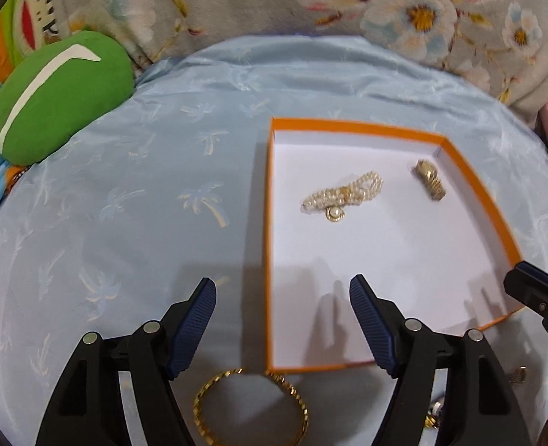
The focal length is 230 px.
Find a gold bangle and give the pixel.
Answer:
[249, 413]

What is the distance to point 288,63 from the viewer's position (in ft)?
1.098

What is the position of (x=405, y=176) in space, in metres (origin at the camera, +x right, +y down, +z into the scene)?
(0.131, -0.045, 0.204)

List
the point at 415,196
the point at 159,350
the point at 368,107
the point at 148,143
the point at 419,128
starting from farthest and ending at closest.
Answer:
the point at 368,107 > the point at 419,128 > the point at 148,143 > the point at 415,196 > the point at 159,350

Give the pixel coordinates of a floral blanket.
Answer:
(319, 4)

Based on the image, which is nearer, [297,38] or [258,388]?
[258,388]

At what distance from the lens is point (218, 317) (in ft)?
0.424

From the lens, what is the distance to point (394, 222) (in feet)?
0.560

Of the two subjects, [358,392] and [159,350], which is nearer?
[159,350]

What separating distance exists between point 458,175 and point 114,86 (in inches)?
22.19

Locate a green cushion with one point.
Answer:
(56,96)

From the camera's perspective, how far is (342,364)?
11.0cm

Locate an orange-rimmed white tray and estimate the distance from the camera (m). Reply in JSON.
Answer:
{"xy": [270, 214], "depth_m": 0.165}

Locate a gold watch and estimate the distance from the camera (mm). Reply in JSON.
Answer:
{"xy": [428, 179], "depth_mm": 189}

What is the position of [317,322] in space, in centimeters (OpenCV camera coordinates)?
(2.5, 5.8, 12.6)

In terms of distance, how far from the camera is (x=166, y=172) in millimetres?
211

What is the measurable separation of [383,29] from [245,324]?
0.537 meters

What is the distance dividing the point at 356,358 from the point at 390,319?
54 mm

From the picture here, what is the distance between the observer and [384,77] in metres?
0.308

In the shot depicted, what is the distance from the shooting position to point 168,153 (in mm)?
229

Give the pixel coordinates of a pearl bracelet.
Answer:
(343, 194)

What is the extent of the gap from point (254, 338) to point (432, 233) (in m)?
0.159

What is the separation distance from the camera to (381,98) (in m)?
0.310
